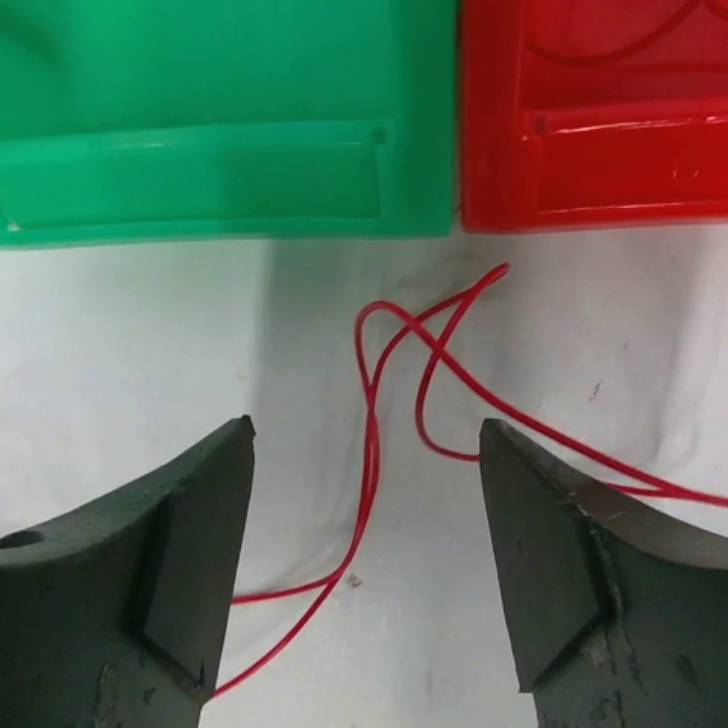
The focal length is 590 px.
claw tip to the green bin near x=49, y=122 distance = 114 mm
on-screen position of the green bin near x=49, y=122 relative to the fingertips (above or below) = above
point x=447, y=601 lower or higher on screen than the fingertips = lower
